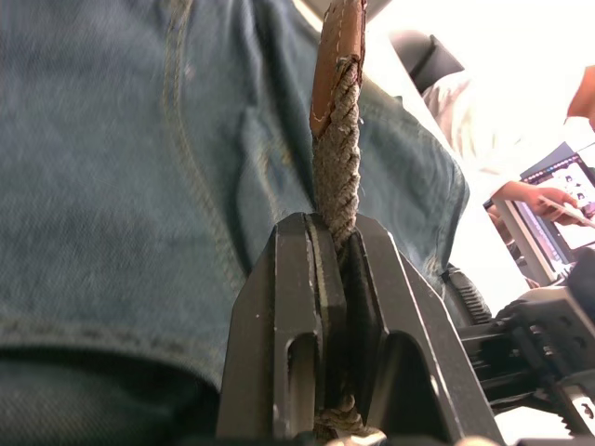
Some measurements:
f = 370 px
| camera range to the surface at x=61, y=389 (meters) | 0.116 |
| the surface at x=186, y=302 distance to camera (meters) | 0.156 |
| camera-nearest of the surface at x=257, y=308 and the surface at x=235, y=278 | surface at x=257, y=308 |
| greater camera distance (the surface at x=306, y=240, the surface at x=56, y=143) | surface at x=56, y=143 |
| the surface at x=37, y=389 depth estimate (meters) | 0.112 |
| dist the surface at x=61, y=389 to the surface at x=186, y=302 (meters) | 0.052 |
